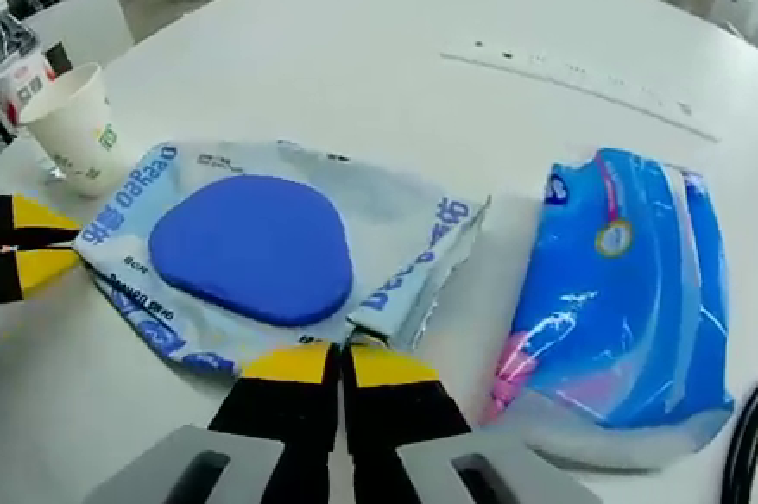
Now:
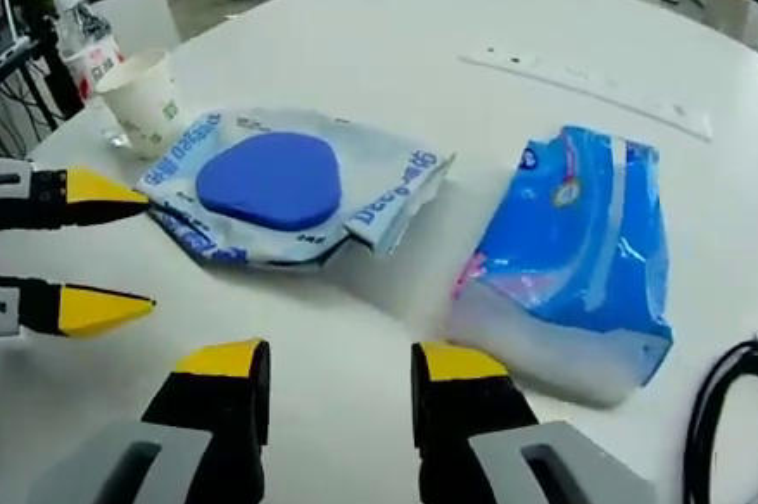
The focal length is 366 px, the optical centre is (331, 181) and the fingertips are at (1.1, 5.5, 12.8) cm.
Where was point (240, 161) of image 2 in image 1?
[208, 216]
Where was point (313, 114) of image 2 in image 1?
[297, 151]
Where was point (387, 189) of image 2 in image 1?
[409, 258]
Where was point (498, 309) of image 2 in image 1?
[560, 422]
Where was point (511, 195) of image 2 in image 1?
[543, 241]
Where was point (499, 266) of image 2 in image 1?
[551, 354]
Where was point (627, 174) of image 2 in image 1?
[692, 216]
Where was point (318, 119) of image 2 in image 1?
[305, 158]
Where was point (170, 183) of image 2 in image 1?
[115, 242]
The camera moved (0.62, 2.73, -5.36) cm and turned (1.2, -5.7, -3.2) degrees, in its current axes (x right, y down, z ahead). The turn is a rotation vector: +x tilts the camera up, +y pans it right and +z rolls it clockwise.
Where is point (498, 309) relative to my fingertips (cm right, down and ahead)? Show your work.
Match in image 1: (560, 422)
Lens distortion: too large to triangulate
Estimated depth: about 13.3 cm
Right of the camera: about 6.8 cm
Down from the camera: about 5.3 cm
From the fingertips = (right, down, depth) - fingertips = (6.8, 5.3, 13.3) - (1.1, 5.5, 12.8) = (5.7, -0.2, 0.5) cm
Between the fingers? no
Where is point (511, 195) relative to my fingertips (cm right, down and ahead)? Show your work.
Match in image 1: (543, 241)
Lens distortion: too large to triangulate
Estimated depth: about 17.7 cm
Right of the camera: about 9.5 cm
Down from the camera: about 0.8 cm
From the fingertips = (right, down, depth) - fingertips = (9.5, 0.8, 17.7) - (1.1, 5.5, 12.8) = (8.4, -4.7, 4.9) cm
Between the fingers? no
